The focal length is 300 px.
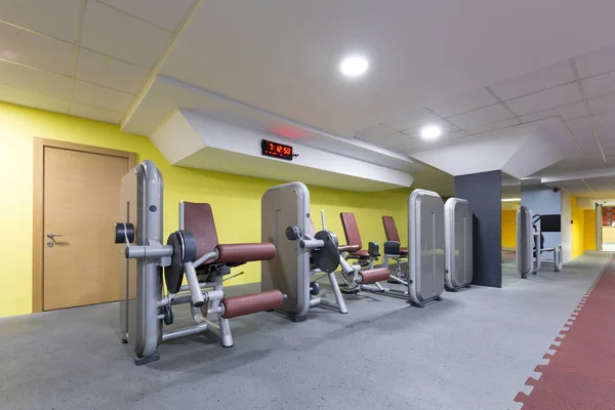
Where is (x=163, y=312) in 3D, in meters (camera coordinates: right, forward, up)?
(-1.13, 2.36, -0.84)

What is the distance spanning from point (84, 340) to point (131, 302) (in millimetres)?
876

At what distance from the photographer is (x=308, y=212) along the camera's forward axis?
3.18 meters

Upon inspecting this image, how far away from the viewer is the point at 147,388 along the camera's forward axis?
191 centimetres

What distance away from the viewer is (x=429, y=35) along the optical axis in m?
2.39

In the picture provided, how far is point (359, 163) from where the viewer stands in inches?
238

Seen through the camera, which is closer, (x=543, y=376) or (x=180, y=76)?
(x=543, y=376)

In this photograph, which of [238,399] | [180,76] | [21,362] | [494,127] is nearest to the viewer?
[238,399]

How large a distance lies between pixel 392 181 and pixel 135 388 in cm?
602

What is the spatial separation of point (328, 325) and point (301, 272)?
2.01ft

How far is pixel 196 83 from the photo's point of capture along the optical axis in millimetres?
3137

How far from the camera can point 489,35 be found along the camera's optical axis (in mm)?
2387

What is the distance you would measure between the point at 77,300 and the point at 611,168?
11456mm

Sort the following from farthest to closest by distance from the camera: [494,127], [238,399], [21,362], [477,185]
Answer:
[477,185] > [494,127] > [21,362] > [238,399]

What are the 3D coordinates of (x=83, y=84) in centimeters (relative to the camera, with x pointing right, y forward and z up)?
(-237, 317, 127)

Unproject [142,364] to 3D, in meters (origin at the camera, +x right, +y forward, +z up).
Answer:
(-1.24, 2.26, -1.20)

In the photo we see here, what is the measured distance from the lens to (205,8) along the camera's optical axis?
208 centimetres

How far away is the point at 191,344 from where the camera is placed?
2652 mm

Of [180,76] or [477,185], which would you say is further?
[477,185]

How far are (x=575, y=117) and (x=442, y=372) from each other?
4.28 metres

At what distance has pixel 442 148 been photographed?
18.7 feet

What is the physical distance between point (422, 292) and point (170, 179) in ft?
13.1

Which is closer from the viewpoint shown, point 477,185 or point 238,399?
point 238,399
